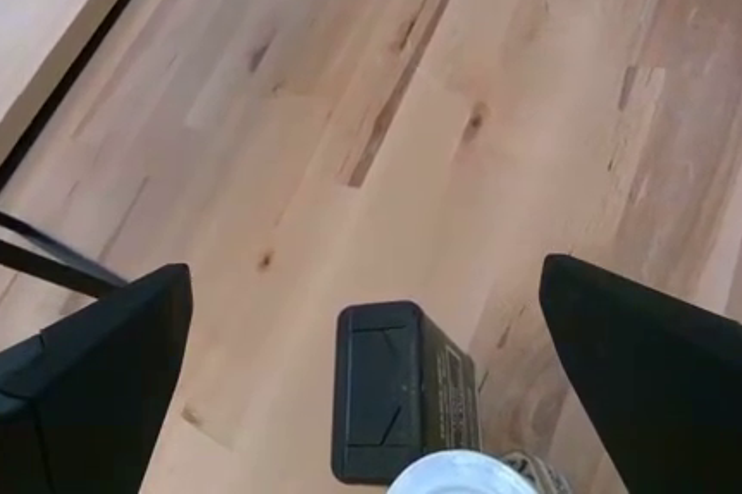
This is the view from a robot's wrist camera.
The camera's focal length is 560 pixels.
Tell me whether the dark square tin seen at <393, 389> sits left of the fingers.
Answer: nope
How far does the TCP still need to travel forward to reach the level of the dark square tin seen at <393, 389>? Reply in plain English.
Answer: The dark square tin seen at <393, 389> is 4.9 cm ahead.
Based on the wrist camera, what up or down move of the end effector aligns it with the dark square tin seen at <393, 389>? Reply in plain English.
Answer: You need 6.5 cm down.
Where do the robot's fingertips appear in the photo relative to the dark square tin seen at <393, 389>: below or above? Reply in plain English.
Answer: In the photo, the robot's fingertips are above the dark square tin seen at <393, 389>.
